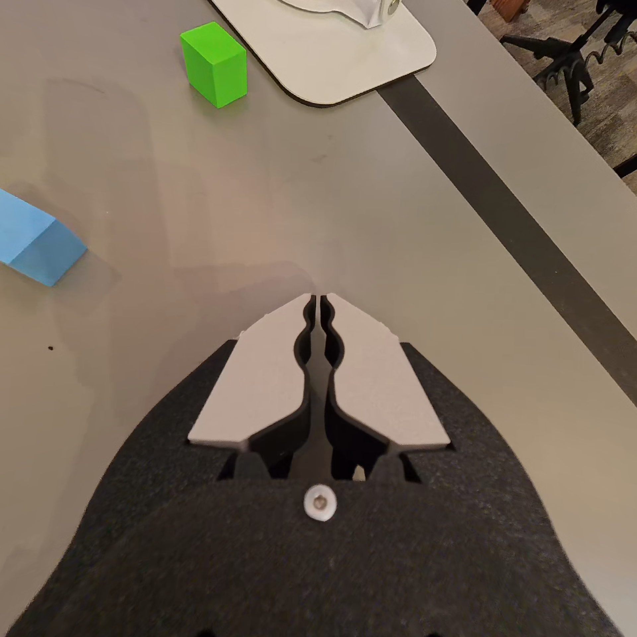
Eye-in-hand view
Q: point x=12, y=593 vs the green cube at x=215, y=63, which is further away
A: green cube at x=215, y=63
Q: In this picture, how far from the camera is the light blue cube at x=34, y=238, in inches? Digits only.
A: 4.2
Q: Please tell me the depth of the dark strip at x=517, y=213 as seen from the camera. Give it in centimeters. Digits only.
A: 21.7
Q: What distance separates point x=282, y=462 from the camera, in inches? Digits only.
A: 5.1
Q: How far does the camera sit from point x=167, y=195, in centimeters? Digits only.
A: 15.1
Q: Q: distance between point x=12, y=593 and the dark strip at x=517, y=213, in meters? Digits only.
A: 0.351
